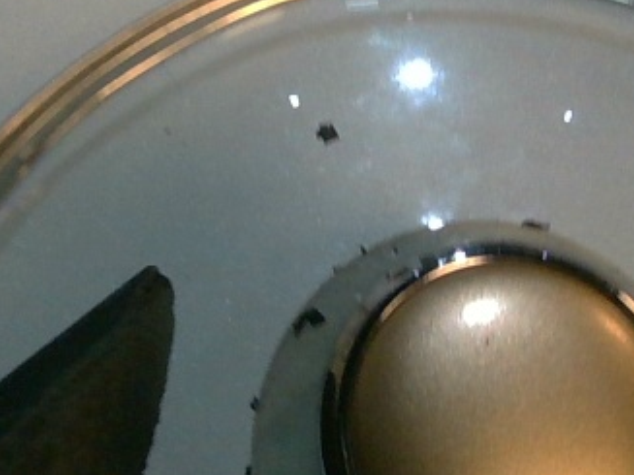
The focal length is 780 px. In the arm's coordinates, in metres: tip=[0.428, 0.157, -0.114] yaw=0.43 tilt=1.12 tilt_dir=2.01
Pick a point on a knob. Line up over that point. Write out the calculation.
Knob: at (518, 427)
Spot straight below the gripper: (450, 300)
Offset right in the picture: about 0.007 m
Offset up in the picture: about -0.018 m
Picture right, in the arm's axes = (cos(yaw), sin(yaw)) = (cos(0.43), sin(0.43)) = (0.909, 0.417)
Picture up, in the arm's axes = (-sin(yaw), cos(yaw)) = (-0.417, 0.909)
Move = offset right * picture right + offset up * picture up = 0.007 * (0.909, 0.417) + (-0.018) * (-0.417, 0.909) = (0.014, -0.013) m
Goal = tip + move = (0.428, 0.157) + (0.014, -0.013) = (0.442, 0.144) m
Distance to move = sqrt(0.014^2 + (-0.013)^2) = 0.019 m
Lined up already (within 0.02 m)? 0.019 < 0.02, so yes
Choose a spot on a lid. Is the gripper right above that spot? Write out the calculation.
Lid: at (154, 165)
Spot straight below the gripper: (450, 300)
Offset right in the picture: about -0.060 m
Offset up in the picture: about 0.053 m
Picture right, in the arm's axes = (cos(yaw), sin(yaw)) = (cos(0.43), sin(0.43)) = (0.909, 0.417)
Picture up, in the arm's axes = (-sin(yaw), cos(yaw)) = (-0.417, 0.909)
Move = offset right * picture right + offset up * picture up = -0.060 * (0.909, 0.417) + 0.053 * (-0.417, 0.909) = (-0.077, 0.023) m
Goal = tip + move = (0.428, 0.157) + (-0.077, 0.023) = (0.351, 0.180) m
Distance to move = sqrt((-0.077)^2 + 0.023^2) = 0.080 m
Lined up (within 0.02 m)? 0.080 >= 0.02, so no
